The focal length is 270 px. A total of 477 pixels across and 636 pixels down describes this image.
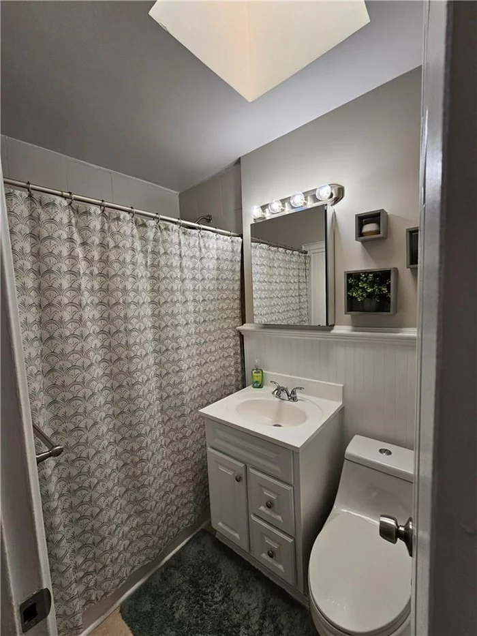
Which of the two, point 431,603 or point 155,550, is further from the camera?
point 155,550

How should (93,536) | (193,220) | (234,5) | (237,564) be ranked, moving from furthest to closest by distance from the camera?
(193,220), (237,564), (93,536), (234,5)

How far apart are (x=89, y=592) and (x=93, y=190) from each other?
7.06 feet

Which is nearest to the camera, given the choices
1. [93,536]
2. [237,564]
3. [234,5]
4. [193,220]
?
[234,5]

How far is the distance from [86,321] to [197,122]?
1.16 metres

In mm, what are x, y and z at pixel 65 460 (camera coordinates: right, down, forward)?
(-748, 615, 1148)

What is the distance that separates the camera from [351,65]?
1121 mm

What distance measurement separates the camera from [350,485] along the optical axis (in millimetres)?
1283

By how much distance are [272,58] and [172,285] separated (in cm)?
112

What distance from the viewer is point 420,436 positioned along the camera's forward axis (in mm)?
304

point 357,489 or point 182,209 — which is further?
point 182,209

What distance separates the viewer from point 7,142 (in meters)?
1.38

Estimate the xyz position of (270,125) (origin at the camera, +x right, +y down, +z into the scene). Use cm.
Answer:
(17, -106, 147)

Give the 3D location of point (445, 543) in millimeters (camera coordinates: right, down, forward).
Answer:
(169, 184, 217)

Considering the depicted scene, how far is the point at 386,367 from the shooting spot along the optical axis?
1354 millimetres

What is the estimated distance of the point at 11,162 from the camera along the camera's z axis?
140 cm

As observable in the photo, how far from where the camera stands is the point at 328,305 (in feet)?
4.88

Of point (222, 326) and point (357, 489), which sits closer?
point (357, 489)

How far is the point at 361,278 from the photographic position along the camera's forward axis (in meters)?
1.38

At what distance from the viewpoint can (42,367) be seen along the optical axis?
42.6 inches

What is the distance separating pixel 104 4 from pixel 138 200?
1.17 metres

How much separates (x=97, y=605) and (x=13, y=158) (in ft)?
7.47

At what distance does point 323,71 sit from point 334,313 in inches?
43.9
